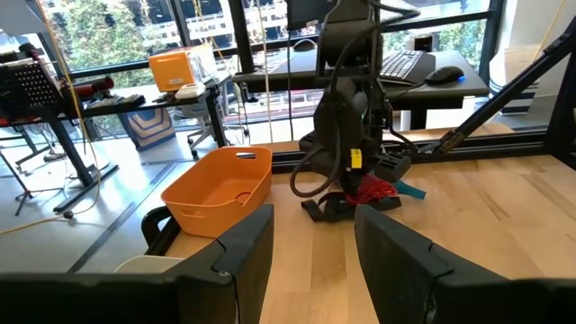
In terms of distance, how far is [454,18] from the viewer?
9.808ft

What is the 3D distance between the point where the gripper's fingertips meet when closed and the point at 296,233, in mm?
369

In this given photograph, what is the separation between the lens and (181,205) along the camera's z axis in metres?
0.46

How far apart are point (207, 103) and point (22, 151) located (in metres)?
2.80

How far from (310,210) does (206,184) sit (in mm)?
229

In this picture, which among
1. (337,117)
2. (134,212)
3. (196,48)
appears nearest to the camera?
(337,117)

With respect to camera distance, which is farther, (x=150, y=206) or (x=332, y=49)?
(x=150, y=206)

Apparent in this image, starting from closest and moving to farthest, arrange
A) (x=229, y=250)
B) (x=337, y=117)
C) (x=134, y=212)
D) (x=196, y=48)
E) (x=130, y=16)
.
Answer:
(x=229, y=250) < (x=337, y=117) < (x=196, y=48) < (x=134, y=212) < (x=130, y=16)

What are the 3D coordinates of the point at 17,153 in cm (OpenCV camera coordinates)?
(-312.6, -13.0, 330.1)

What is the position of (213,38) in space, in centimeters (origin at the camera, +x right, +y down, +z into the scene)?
(-82.1, -135.1, 309.5)

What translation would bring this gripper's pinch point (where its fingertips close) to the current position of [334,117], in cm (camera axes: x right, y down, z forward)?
(4.3, -7.7, 24.5)

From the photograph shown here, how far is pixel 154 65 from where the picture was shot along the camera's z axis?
75.86 inches

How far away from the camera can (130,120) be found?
315.5cm

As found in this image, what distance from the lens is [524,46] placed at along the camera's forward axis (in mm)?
2618

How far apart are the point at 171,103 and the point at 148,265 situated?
1664 millimetres

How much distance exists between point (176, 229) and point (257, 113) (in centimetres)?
260.5

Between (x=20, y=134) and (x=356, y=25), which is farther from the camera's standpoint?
(x=20, y=134)

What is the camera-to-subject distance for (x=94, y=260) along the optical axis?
5.868ft

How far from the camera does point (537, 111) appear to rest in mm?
2631

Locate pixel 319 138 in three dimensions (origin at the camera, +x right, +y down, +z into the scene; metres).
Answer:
(0.039, -0.035, 0.387)

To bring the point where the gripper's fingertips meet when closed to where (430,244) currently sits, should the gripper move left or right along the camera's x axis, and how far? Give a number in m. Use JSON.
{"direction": "right", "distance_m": 0.025}

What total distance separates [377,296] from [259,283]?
3.5cm

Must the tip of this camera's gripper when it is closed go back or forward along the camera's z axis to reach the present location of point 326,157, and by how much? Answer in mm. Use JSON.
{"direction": "forward", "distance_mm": 296}

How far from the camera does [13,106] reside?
6.108 ft

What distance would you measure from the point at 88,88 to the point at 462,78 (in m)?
2.35

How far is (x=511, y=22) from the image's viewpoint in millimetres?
2639

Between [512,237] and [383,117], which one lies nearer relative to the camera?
[512,237]
